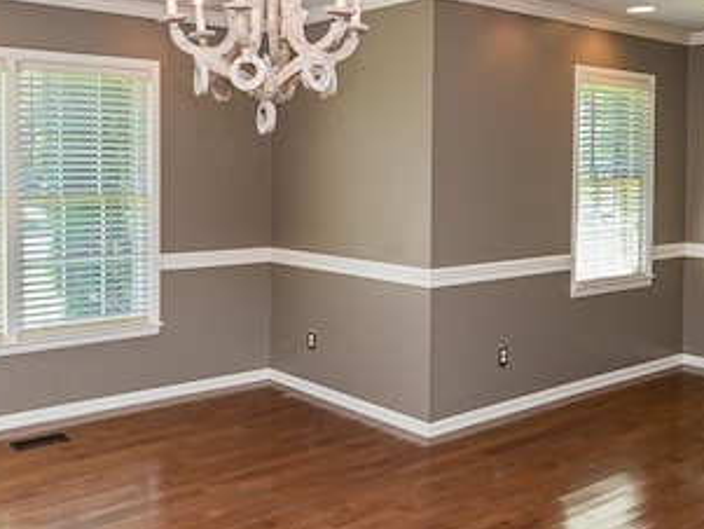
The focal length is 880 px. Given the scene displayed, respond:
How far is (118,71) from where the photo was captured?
16.3 feet

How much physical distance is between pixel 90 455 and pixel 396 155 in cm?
231

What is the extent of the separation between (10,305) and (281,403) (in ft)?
5.74

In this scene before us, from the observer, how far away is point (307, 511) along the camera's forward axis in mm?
3800

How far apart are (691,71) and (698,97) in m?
0.19

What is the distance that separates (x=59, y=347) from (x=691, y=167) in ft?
15.1

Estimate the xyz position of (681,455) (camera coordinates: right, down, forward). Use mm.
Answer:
(1691, 990, 4709)

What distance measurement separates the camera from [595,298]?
591 cm

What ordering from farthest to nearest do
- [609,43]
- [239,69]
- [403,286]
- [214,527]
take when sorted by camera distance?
[609,43] → [403,286] → [214,527] → [239,69]

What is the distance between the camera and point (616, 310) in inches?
240

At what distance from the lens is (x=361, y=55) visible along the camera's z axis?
514 centimetres

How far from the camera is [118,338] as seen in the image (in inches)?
202

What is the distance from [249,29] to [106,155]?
8.19 ft

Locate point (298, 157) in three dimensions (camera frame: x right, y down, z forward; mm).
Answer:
(-353, -677, 5639)

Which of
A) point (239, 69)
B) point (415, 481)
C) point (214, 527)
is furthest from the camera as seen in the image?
point (415, 481)

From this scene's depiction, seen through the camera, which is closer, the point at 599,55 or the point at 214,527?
the point at 214,527

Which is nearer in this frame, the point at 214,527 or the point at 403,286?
the point at 214,527

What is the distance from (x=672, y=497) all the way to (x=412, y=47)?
8.46 feet

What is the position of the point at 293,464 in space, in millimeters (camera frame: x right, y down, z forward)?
(-299, 1005, 4385)

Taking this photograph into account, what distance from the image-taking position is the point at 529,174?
5356mm

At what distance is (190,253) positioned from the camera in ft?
17.9

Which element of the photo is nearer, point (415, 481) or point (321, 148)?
point (415, 481)

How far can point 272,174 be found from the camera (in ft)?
19.1
